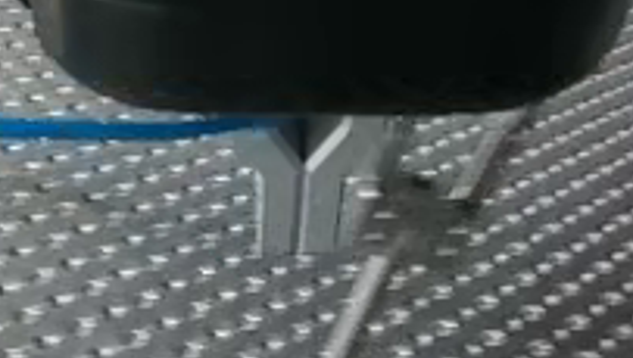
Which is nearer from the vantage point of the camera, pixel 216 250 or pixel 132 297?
pixel 132 297

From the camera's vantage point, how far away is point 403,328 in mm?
378

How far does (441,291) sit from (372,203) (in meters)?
0.183

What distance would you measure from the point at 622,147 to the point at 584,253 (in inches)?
4.37

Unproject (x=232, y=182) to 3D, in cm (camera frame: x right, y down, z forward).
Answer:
(-3.7, 0.1, 42.1)

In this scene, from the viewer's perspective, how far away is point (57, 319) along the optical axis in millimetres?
331

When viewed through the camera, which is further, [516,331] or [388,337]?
[516,331]

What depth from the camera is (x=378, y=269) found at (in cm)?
25.7

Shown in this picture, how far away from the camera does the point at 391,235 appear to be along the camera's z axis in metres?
0.240

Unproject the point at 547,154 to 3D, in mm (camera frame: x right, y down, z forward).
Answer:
(121, -13, 514)

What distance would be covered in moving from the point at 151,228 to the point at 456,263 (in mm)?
134

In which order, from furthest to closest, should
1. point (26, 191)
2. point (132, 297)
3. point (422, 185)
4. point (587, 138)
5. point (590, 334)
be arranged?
point (587, 138), point (590, 334), point (26, 191), point (132, 297), point (422, 185)

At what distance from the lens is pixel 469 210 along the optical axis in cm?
24.0

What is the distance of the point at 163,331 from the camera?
1.120 ft

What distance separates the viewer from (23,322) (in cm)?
33.0

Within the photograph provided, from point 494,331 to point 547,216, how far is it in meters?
0.094

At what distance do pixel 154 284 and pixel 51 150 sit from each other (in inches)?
3.44

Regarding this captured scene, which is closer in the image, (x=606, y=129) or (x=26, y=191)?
(x=26, y=191)

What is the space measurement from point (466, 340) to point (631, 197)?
0.164m

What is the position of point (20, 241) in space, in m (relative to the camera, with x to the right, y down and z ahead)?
(-0.114, 0.024, 0.356)

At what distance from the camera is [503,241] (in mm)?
442

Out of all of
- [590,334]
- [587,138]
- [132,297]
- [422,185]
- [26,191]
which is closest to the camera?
[422,185]

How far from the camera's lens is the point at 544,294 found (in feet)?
1.383
